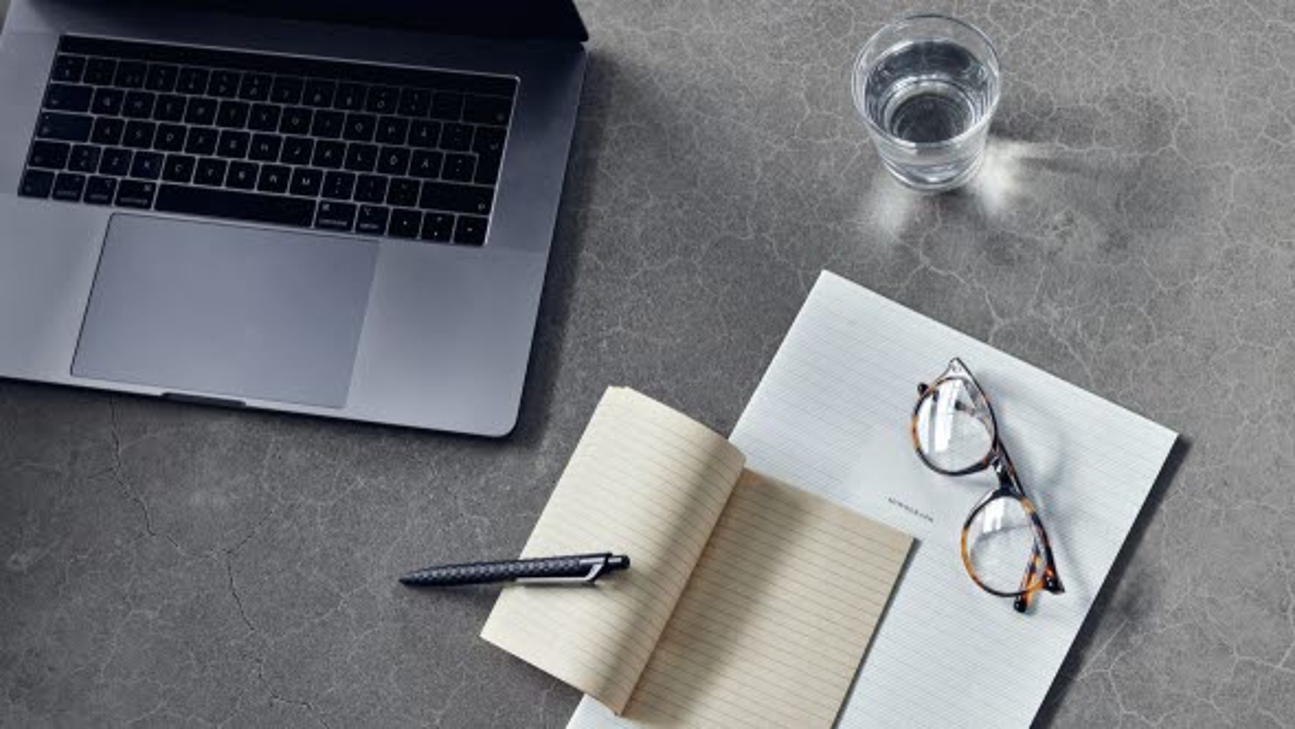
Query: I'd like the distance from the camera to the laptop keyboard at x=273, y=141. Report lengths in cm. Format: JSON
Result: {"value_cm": 132.6}
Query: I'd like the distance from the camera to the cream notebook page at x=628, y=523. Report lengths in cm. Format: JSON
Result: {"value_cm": 122.9}
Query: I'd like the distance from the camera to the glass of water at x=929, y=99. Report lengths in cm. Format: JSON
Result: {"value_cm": 130.4}
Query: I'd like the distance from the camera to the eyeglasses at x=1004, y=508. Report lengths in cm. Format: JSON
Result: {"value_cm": 123.4}
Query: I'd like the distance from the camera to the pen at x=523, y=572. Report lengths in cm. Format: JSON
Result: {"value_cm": 123.7}
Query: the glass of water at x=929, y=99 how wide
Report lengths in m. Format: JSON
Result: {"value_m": 0.085}
